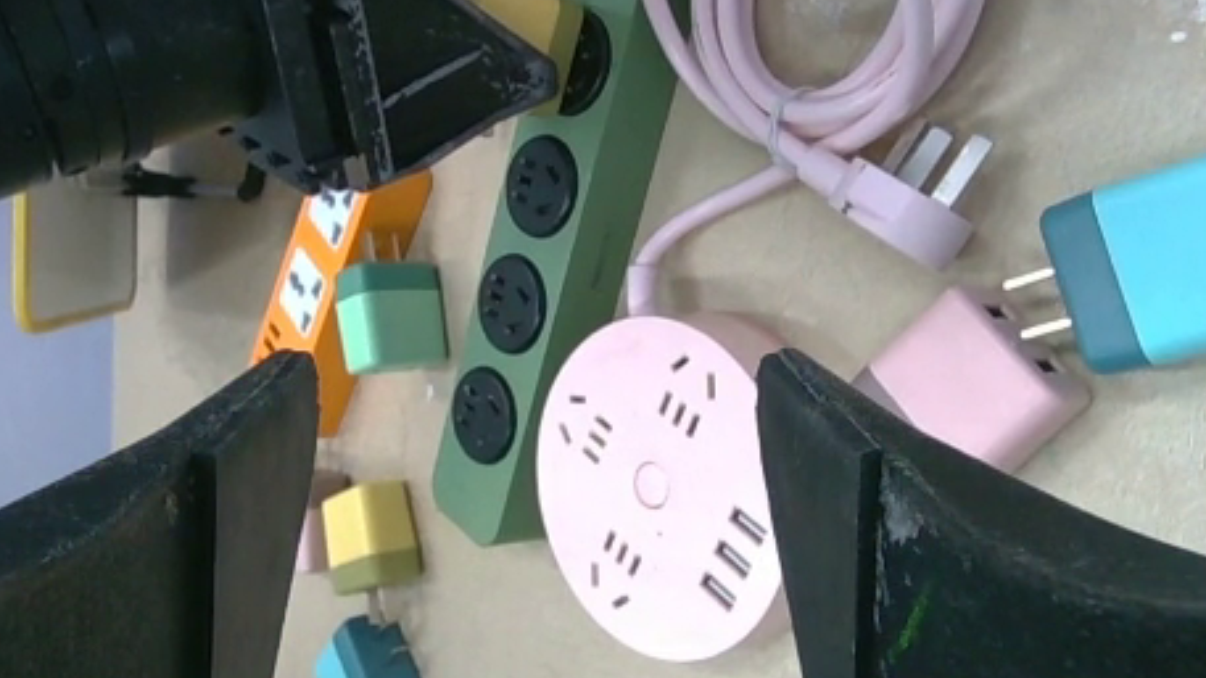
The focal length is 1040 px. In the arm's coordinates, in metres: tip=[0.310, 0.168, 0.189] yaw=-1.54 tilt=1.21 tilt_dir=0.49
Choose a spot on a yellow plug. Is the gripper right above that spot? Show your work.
Yellow plug: at (542, 17)
Going straight down, the gripper lands at: (1018, 370)
Offset right in the picture ≈ -0.136 m
Offset up in the picture ≈ 0.115 m
Picture right, in the arm's axes = (cos(yaw), sin(yaw)) = (cos(-1.54), sin(-1.54)) = (0.031, -1.000)
Picture up, in the arm's axes = (-sin(yaw), cos(yaw)) = (1.000, 0.031)
Move = offset right × picture right + offset up × picture up = -0.136 × (0.031, -1.000) + 0.115 × (1.000, 0.031) = (0.111, 0.140) m
New position = tip + move = (0.310, 0.168) + (0.111, 0.140) = (0.421, 0.308) m
Distance to move = √(0.111² + 0.140²) = 0.179 m
Lined up (within 0.02 m)? 0.179 ≥ 0.02, so no
